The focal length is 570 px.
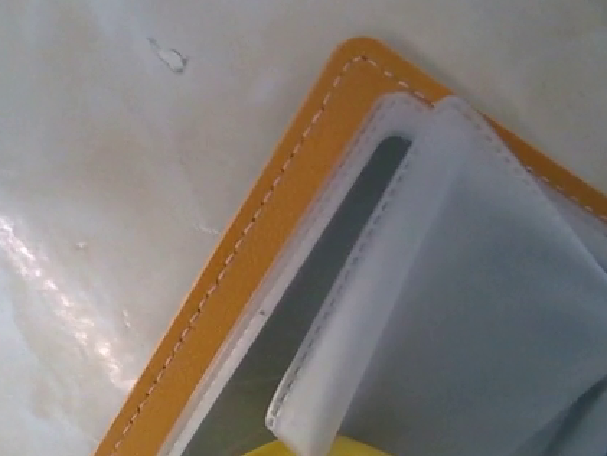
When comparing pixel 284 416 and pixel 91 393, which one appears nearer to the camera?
pixel 284 416

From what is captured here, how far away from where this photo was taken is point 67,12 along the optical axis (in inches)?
3.89

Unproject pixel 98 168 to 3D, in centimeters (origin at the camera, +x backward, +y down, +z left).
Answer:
(-10.0, -1.0, 3.6)

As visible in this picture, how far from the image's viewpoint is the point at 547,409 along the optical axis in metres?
0.10

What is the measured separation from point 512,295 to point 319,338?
0.03 metres

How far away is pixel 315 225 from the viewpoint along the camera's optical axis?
0.09 meters

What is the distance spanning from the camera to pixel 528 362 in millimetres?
92

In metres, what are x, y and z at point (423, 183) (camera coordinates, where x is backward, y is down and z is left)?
(-0.082, -0.006, -0.017)

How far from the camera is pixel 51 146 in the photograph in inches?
3.93

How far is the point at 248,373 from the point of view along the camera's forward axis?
0.304 ft

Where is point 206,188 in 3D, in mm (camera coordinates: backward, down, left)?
(-100, -7, 17)

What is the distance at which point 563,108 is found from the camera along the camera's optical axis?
0.10m

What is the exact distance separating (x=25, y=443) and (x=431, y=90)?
0.10m

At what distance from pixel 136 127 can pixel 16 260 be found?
32 millimetres

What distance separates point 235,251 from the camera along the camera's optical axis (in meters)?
0.10

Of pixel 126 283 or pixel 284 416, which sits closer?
pixel 284 416

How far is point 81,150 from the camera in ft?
0.33

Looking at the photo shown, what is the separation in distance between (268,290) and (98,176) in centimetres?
3.7

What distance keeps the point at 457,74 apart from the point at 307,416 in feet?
0.20

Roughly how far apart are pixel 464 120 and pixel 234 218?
0.135 feet
